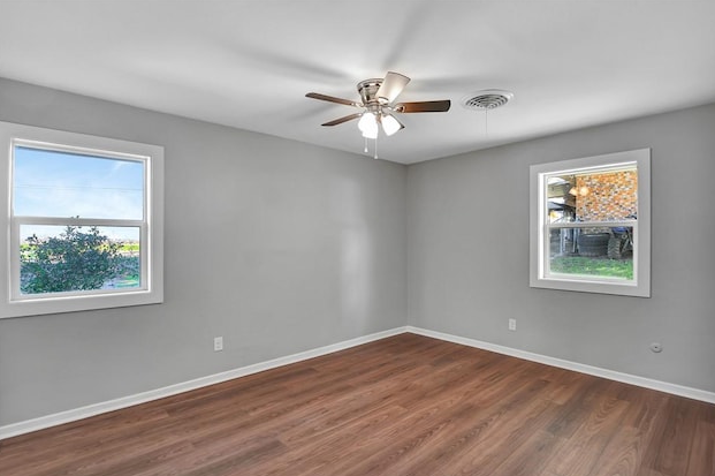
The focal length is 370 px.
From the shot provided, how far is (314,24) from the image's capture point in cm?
191

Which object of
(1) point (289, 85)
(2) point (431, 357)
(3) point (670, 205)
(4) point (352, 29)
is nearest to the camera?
(4) point (352, 29)

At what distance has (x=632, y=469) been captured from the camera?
2.13 metres

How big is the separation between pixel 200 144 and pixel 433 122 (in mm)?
2189

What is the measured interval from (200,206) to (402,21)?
7.97ft

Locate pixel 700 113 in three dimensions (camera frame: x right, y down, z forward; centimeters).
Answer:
(284, -103, 302)

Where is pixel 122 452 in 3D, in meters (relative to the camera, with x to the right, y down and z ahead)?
(-1.50, 1.36, 2.34)

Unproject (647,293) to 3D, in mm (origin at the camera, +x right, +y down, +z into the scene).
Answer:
(2596, 494, 3258)

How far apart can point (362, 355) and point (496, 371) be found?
4.85 feet

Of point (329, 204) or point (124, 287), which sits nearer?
point (124, 287)

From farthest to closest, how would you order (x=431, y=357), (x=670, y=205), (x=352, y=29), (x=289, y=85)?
(x=431, y=357) → (x=670, y=205) → (x=289, y=85) → (x=352, y=29)

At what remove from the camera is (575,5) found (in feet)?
5.73

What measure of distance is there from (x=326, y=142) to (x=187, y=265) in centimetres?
200

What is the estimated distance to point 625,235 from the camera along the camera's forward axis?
11.4 ft

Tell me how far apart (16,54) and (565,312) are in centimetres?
488

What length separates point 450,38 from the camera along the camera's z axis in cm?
204

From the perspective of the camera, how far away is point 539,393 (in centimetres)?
318

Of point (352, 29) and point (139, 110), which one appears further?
point (139, 110)

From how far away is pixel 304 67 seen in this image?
2.37m

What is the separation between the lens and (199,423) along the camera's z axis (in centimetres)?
271

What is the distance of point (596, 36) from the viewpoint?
2010 millimetres

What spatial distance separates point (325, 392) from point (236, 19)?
286cm
